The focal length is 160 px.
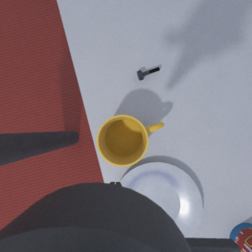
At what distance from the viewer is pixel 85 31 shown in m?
0.33

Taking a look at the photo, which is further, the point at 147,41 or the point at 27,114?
the point at 27,114

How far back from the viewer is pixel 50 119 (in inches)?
40.59

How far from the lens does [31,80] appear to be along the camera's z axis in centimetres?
103.7

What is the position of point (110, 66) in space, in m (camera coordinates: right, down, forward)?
(-0.032, -0.123, 0.326)

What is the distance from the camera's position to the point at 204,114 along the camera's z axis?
323 mm

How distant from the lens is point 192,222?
1.002ft

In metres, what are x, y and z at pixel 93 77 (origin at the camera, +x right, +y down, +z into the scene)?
(-0.067, -0.100, 0.326)

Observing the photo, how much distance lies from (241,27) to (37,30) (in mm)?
1165

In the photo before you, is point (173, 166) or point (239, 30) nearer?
point (173, 166)

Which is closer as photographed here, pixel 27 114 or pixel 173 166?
pixel 173 166

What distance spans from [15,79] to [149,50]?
1057 mm

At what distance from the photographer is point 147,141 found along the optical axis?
24.4cm

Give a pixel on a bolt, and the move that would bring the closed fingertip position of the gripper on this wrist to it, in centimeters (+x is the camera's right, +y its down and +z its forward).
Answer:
[146, 72], offset (5.0, -15.9, 16.2)

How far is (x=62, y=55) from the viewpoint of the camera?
103.8 centimetres

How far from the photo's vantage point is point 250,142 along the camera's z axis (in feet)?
1.05

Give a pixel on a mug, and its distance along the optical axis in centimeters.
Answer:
(124, 140), 31.9 centimeters

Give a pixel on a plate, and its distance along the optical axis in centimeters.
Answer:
[169,193], 31.6 centimeters

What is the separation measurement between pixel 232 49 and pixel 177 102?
15.7 cm

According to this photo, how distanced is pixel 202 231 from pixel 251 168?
6.29 inches
